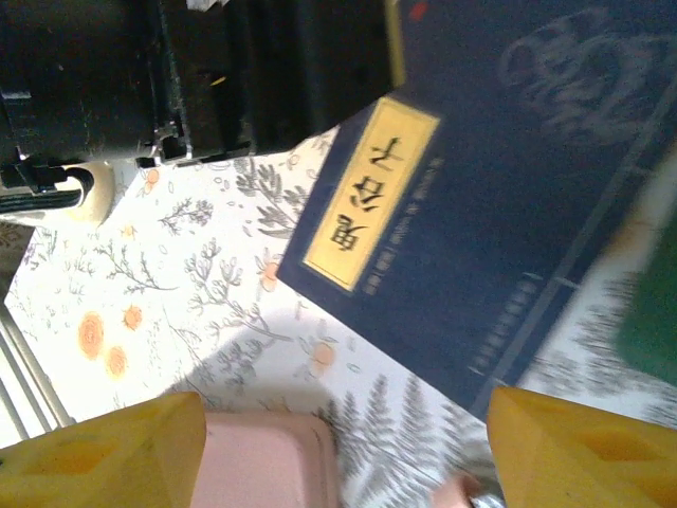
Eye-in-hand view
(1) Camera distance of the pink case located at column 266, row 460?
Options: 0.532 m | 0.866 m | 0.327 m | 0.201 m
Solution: 0.201 m
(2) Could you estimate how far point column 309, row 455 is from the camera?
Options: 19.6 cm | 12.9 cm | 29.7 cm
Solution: 19.6 cm
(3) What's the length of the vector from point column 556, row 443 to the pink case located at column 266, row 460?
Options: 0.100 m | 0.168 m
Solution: 0.168 m
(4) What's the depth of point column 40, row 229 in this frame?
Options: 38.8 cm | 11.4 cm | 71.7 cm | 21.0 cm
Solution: 38.8 cm
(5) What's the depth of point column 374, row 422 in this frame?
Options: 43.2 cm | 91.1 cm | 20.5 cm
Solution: 20.5 cm
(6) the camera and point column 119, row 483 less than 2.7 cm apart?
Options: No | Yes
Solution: No
